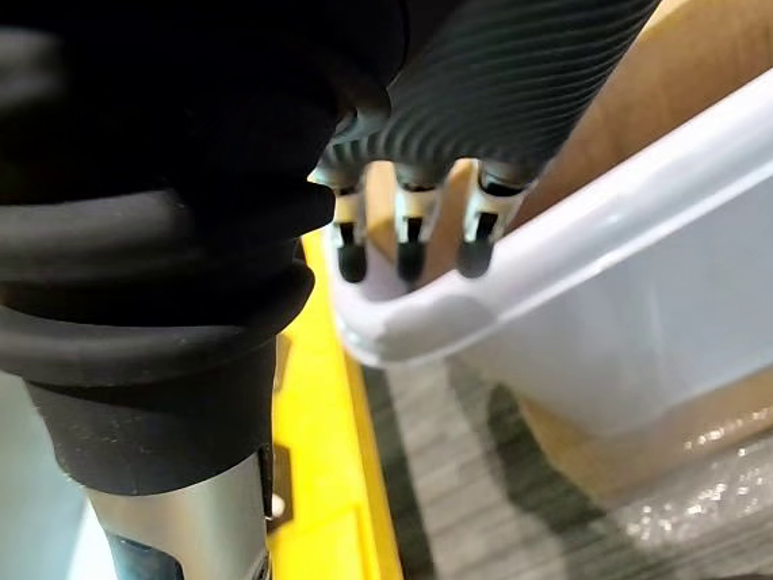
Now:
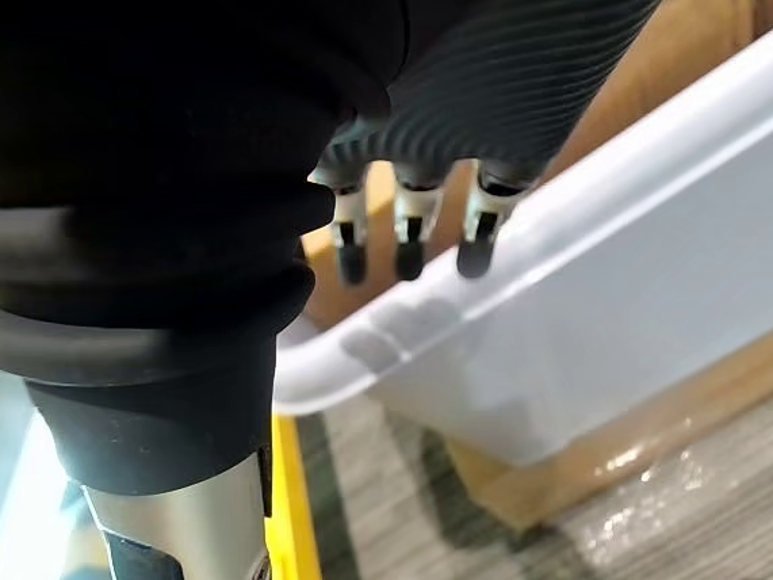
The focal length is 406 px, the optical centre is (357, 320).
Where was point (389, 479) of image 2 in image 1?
[454, 440]
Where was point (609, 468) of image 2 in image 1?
[702, 442]
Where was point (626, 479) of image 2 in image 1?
[721, 453]
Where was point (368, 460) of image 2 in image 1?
[434, 420]
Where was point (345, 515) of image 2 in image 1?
[410, 472]
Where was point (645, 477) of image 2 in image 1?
[742, 452]
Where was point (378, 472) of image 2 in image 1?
[443, 433]
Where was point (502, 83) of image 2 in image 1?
on the gripper
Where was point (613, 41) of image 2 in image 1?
on the gripper
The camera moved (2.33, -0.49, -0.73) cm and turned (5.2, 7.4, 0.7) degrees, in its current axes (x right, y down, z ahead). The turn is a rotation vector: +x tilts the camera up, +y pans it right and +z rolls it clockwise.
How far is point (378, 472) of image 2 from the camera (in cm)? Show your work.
Same point in image 1: (443, 433)
Lens distortion: small
Without the rotation = (443, 433) rotated by (-5.2, -7.4, -0.7) degrees = (393, 471)
Disparity in x = 393 - 378 = 15 px
Pixels from centre = 393 - 357 = 36 px
Depth = (focal length * move right - pixels from centre * move ahead) / disparity = (406 * 2.33 - 36 * (-0.73)) / 15 = (945.98 - (-26.28)) / 15 = 972.26 / 15 = 64.8 cm
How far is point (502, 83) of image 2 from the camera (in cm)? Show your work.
Same point in image 1: it moves with the camera, so can't triangulate
Estimated depth: about 7.6 cm
